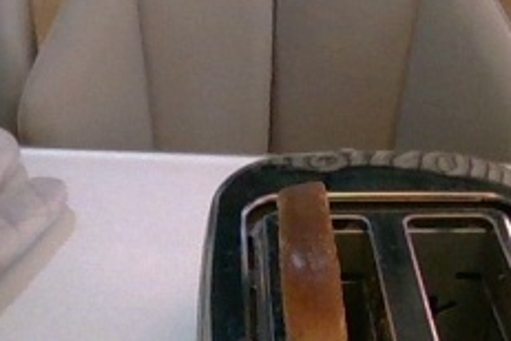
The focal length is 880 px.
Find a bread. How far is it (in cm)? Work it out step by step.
Pixel: (313, 300)
Opposite edges: (282, 305), (341, 297)
Span in the image = √((341 − 282)² + (305 − 297)²) = 60 px
Physical span ≈ 2.0 cm
Depth = focal length × physical span ÷ span in the image = 880 × 2.0 ÷ 60 = 29.3 cm
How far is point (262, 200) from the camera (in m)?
0.393
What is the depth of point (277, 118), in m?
0.926
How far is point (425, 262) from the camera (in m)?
0.395
